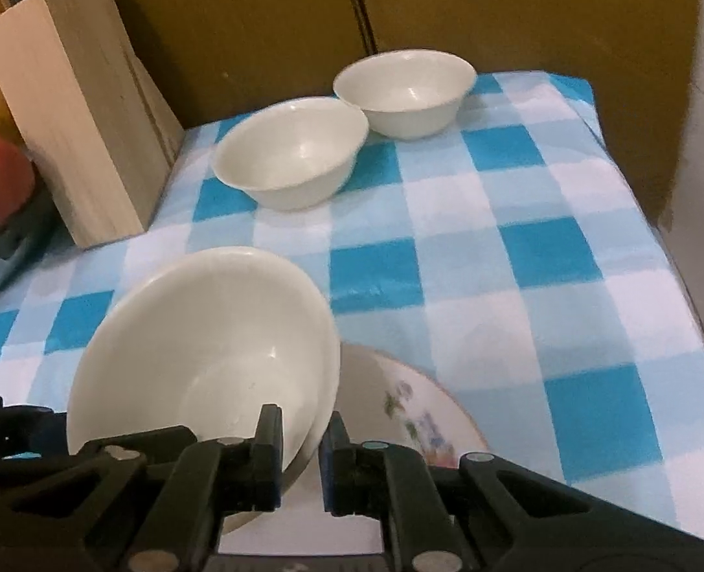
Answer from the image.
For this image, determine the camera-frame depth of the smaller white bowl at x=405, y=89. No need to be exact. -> 40 cm
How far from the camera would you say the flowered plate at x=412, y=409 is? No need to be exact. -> 21 cm
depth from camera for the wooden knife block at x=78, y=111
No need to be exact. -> 30 cm
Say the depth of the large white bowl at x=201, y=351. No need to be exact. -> 19 cm
